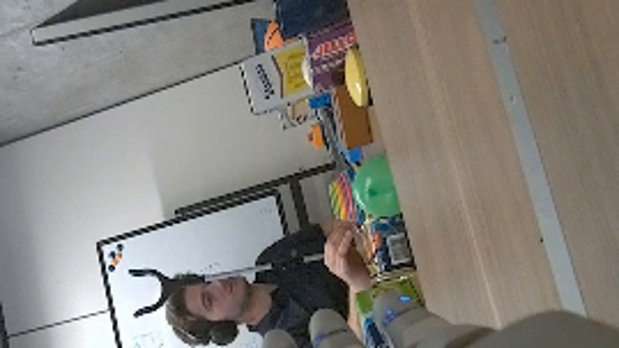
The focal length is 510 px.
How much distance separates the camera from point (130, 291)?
1.92 meters.
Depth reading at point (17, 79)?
1.86 meters.
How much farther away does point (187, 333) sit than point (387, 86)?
0.97 meters.
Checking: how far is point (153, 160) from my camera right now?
2.31 meters.
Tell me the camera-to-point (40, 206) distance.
2.22 meters.
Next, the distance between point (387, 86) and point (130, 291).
1.69 meters.
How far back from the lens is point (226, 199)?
2.01 meters.
